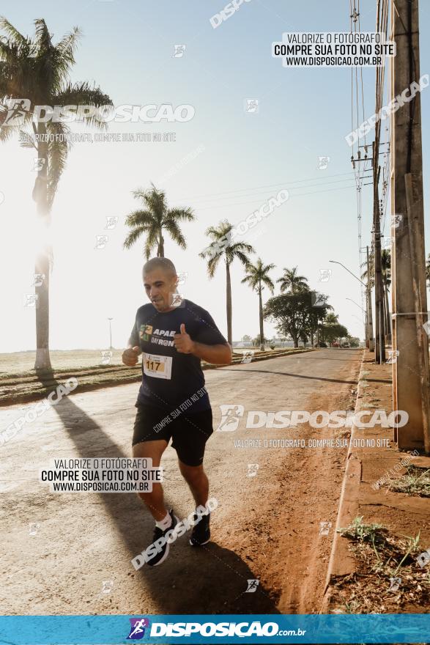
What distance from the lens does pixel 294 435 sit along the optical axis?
6.98 metres

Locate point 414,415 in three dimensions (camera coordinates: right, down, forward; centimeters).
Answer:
(230, 108, 500)

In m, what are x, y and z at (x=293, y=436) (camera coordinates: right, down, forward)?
(1.25, 1.82, 6.93)

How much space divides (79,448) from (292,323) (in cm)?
7262

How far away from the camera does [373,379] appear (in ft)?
43.2

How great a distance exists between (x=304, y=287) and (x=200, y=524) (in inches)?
2758

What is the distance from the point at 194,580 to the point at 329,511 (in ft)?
5.23

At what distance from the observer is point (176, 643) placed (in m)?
2.20

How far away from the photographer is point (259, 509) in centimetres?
388

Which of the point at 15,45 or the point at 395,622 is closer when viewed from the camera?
the point at 395,622

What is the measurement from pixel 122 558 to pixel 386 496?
2140 mm

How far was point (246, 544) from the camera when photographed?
10.4ft

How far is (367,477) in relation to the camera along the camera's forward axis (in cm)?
410

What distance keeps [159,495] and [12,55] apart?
2110cm

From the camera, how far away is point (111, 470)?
5.09 metres

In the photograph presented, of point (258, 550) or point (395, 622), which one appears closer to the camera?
point (395, 622)

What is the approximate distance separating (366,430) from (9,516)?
445 centimetres

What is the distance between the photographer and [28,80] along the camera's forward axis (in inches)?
707

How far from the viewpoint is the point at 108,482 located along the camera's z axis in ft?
15.5

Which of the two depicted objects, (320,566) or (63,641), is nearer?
(63,641)

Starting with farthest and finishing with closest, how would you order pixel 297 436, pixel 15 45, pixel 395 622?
pixel 15 45 > pixel 297 436 > pixel 395 622

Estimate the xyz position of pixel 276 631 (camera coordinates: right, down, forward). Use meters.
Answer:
(0.32, 1.60, 2.25)

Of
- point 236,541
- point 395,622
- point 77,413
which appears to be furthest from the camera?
point 77,413
